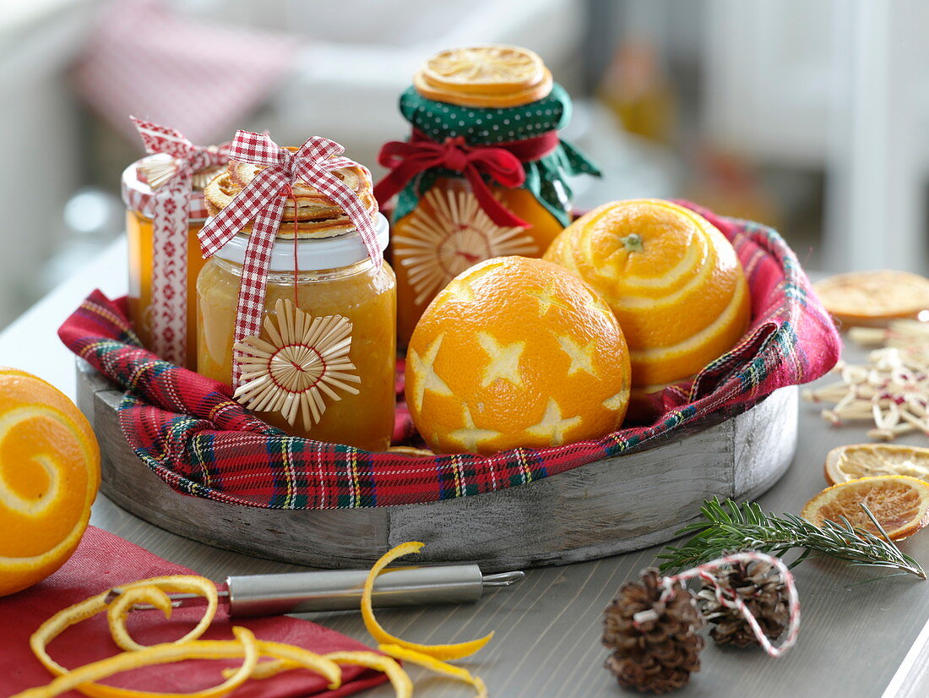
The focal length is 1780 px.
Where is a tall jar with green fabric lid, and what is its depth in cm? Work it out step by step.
Position in the image: (475, 168)
Opposite edges: (405, 341), (525, 51)
Span in pixels = sqrt((525 - 405)**2 + (341 - 51)**2) = 314 px
Real span ~ 13.3 cm
Depth = focal length * real span / span in pixels = 1780 * 13.3 / 314 = 75.4 cm
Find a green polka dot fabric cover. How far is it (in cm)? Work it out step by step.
Position in the image: (499, 132)
Opposite edges: (404, 117), (595, 166)
Span in pixels = sqrt((595 - 404)**2 + (166 - 117)**2) = 197 px
Real span ~ 8.3 cm
Depth = focal length * real span / span in pixels = 1780 * 8.3 / 197 = 75.0 cm
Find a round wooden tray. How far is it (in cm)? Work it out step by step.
Position in the image: (479, 521)
Opposite edges: (105, 493), (779, 477)
Span in pixels = sqrt((779 - 105)**2 + (493 - 477)**2) = 674 px
Real span ~ 24.1 cm
Depth = focal length * real span / span in pixels = 1780 * 24.1 / 674 = 63.6 cm
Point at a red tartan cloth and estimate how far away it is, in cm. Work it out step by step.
Position in the image: (354, 475)
Opposite edges: (131, 441), (839, 346)
Span in pixels = sqrt((839 - 131)**2 + (441 - 346)**2) = 714 px
Real span ~ 25.8 cm
Depth = focal length * real span / span in pixels = 1780 * 25.8 / 714 = 64.3 cm
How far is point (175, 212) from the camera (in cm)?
71.4
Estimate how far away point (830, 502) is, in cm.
66.2
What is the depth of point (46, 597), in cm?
60.8
